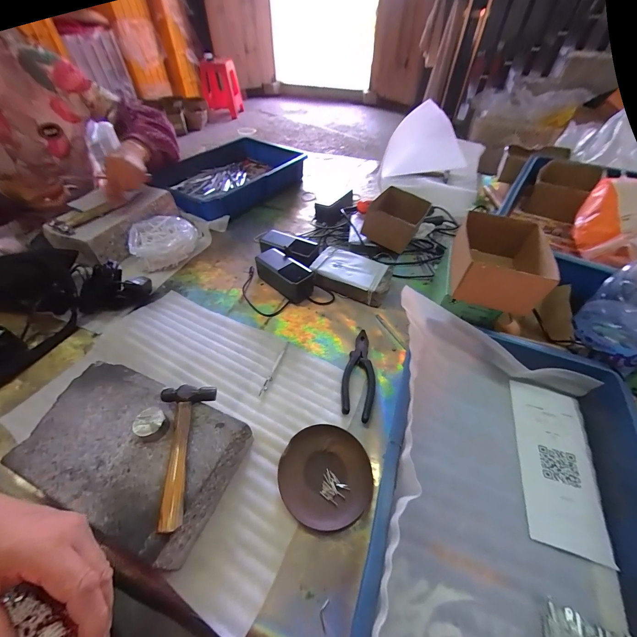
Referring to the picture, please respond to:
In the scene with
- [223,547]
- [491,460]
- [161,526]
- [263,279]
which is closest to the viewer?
[161,526]

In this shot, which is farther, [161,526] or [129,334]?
[129,334]

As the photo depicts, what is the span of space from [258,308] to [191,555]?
37.7cm

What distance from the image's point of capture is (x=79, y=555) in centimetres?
20.7

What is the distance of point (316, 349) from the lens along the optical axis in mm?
502

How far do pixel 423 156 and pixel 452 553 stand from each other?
95.0 cm

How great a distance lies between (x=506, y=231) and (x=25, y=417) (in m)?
0.81

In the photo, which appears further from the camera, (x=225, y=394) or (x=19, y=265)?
(x=19, y=265)

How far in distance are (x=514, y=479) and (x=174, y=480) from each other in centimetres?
41.0

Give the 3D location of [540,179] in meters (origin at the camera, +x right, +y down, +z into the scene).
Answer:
(0.516, -0.323, 0.662)

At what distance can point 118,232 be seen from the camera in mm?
643

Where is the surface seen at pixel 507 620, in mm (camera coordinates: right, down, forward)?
(188, 300, 283)

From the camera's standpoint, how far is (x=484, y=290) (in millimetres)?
407

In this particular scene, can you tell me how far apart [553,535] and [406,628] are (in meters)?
0.20

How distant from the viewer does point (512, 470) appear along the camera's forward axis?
0.37 metres

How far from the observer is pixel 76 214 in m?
0.65

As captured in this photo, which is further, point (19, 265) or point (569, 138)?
point (569, 138)

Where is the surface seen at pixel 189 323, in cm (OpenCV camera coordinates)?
(-24.2, 1.0, 53.4)

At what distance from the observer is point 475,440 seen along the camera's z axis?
1.261 ft

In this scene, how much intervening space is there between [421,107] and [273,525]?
87.2cm

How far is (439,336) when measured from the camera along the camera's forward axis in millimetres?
448

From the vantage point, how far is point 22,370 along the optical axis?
47.7cm

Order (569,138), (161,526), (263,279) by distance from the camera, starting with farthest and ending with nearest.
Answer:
(569,138) > (263,279) > (161,526)
